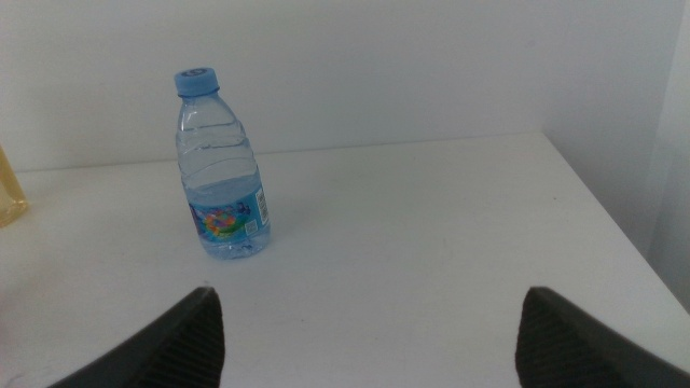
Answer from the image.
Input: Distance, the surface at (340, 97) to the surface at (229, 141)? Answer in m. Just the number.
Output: 0.250
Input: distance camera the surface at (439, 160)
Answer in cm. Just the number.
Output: 59.4
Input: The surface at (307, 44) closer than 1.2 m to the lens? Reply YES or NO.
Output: YES
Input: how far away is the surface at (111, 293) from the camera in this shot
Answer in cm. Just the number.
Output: 42.0
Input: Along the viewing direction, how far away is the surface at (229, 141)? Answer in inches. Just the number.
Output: 16.0
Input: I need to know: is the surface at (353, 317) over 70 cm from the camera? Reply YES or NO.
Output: NO
